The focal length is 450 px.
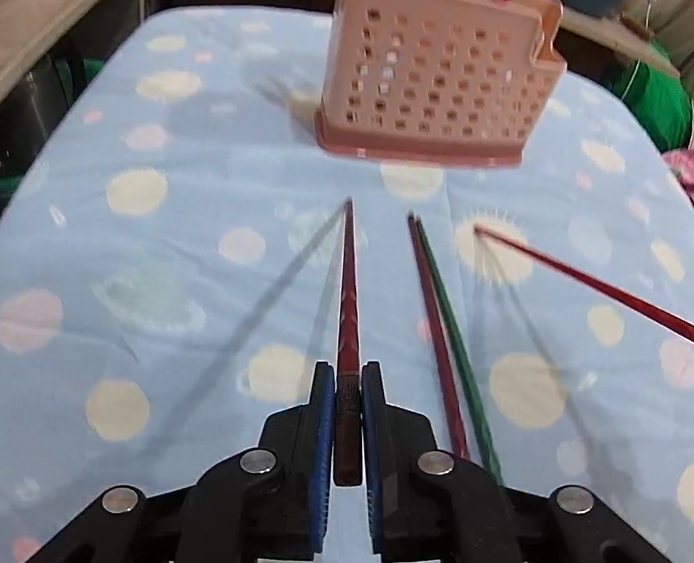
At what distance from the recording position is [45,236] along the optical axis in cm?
25.0

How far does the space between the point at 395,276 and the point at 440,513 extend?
221 millimetres

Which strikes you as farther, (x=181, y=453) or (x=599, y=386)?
(x=599, y=386)

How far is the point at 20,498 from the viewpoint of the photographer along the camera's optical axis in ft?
0.536

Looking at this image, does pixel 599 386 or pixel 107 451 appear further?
pixel 599 386

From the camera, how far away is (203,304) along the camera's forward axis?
249 mm

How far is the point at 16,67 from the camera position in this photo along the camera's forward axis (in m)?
0.258

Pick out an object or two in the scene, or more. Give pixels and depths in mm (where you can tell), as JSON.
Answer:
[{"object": "bright red chopstick", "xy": [602, 286]}, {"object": "pink basket", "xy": [434, 74], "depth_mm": 289}, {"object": "dark red chopstick", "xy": [346, 294]}, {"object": "table", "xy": [171, 294], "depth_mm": 248}]

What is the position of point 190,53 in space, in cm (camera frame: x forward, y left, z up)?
(40.4, 16.3, 23.5)

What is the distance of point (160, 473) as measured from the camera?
0.629 feet

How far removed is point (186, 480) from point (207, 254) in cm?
13.6

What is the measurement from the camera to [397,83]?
29.6cm

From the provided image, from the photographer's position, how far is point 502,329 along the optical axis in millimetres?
275

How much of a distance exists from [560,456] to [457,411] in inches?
2.85

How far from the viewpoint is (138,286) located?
9.71 inches

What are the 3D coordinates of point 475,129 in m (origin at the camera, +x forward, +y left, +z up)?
(0.336, -0.104, 0.121)

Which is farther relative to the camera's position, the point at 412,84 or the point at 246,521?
the point at 412,84

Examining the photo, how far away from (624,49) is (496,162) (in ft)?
2.162
